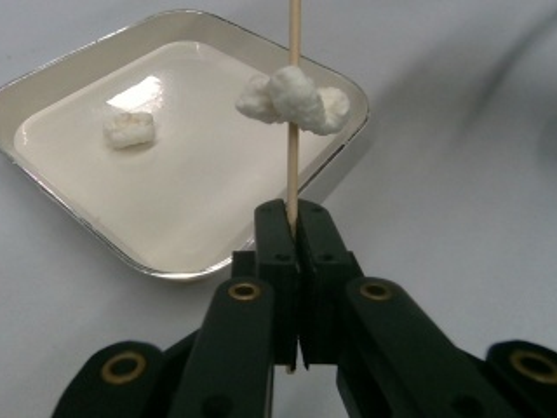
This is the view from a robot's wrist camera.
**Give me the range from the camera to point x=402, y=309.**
65 mm

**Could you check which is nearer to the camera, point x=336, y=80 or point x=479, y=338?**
point x=479, y=338

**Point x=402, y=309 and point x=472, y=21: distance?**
319 mm

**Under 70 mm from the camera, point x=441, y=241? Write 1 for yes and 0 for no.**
0

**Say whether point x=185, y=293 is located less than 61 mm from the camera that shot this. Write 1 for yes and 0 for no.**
0

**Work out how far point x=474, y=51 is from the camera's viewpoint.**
279 mm

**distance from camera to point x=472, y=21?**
306 mm

